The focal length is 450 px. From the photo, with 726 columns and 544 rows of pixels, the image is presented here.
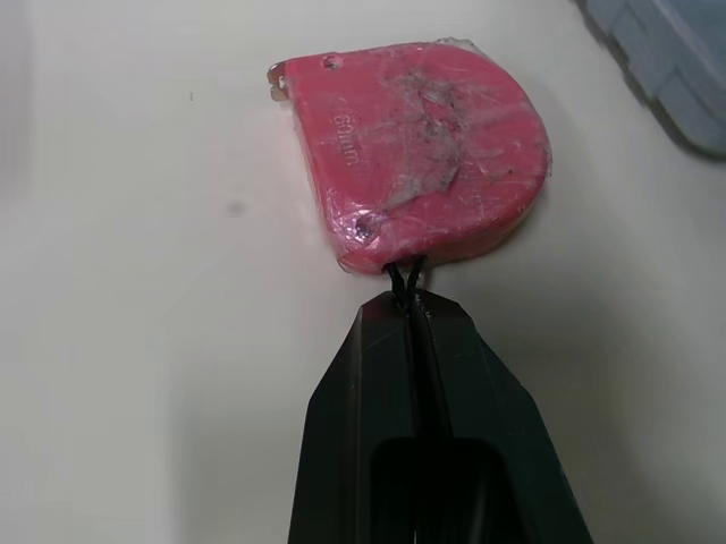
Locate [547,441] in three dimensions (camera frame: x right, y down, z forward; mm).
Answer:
(25, 23, 60)

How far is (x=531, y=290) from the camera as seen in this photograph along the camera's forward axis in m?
0.100

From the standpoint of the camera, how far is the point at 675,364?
0.096 m

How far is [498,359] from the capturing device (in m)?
0.070

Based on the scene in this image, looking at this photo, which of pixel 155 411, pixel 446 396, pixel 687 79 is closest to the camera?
pixel 446 396

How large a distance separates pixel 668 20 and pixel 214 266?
130 mm

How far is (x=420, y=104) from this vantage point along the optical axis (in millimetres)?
104

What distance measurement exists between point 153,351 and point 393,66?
86 mm

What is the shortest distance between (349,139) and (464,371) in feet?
0.189

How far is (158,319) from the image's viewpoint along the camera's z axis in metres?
0.095

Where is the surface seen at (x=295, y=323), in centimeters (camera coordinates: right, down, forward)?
(-1.5, 1.1, 9.5)

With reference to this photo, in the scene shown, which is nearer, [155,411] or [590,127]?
[155,411]

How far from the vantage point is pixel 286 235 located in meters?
0.103

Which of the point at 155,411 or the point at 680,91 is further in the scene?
the point at 680,91

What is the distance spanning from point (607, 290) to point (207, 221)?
0.094 m

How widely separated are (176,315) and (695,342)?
11.5 centimetres

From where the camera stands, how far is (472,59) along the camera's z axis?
0.355 feet

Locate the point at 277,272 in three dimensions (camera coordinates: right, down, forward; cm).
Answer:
(-1.9, 0.0, 10.0)

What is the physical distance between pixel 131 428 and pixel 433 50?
109 mm

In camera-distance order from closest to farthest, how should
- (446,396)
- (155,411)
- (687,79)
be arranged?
(446,396) → (155,411) → (687,79)

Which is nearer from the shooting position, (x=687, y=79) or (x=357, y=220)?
(x=357, y=220)

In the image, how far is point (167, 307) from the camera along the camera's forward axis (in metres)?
0.097

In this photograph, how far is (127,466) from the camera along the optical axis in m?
0.084
